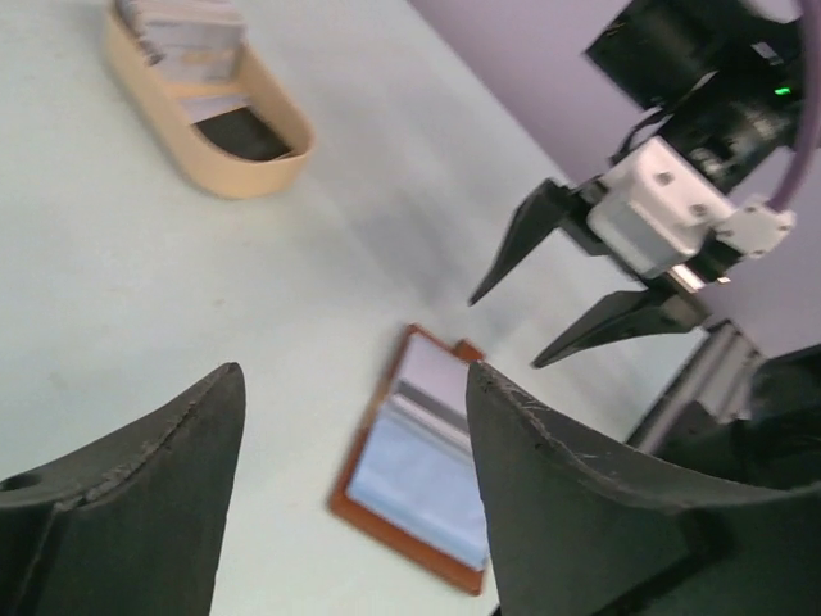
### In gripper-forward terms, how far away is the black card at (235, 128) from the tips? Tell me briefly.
The black card at (235, 128) is 11.5 in ahead.

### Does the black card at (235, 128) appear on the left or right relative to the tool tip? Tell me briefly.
Confirmed: left.

